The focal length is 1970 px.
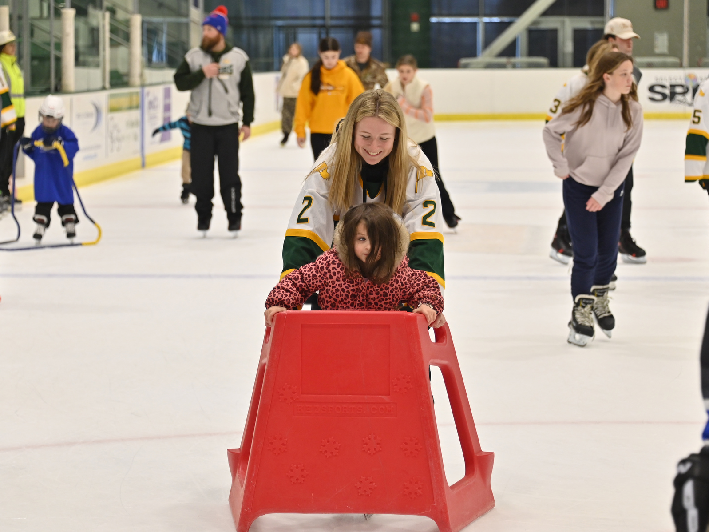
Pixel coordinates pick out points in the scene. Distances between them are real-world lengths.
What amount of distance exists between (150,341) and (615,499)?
144 inches

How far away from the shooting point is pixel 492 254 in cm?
1223

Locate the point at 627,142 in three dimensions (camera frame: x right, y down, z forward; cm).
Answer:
(107, -48, 769)

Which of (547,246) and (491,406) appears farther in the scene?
(547,246)

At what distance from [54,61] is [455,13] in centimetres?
1991

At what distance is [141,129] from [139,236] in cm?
876

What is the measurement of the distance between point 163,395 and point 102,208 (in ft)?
32.7

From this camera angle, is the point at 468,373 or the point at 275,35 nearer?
the point at 468,373

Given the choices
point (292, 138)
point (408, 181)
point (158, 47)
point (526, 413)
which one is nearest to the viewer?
point (408, 181)

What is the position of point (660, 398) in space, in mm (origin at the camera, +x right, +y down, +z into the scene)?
(1024, 444, 6596)

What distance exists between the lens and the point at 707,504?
217 cm

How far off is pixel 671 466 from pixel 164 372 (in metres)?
2.51

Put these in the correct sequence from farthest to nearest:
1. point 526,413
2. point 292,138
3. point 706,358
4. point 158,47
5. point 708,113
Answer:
point 292,138, point 158,47, point 708,113, point 526,413, point 706,358

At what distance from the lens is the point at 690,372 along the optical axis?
723 centimetres

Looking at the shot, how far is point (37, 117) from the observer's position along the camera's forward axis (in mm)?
17074

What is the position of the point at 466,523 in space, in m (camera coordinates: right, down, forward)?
(0.26, 0.59, 4.50)

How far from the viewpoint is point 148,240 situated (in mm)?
13331

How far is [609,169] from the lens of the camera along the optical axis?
7.72m

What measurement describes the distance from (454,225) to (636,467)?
8.43 metres

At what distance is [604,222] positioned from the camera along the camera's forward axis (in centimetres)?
788

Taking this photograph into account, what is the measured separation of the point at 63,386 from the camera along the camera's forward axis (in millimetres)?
6880

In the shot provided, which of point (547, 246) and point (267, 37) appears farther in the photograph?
point (267, 37)

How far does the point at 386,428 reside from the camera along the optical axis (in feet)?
13.6
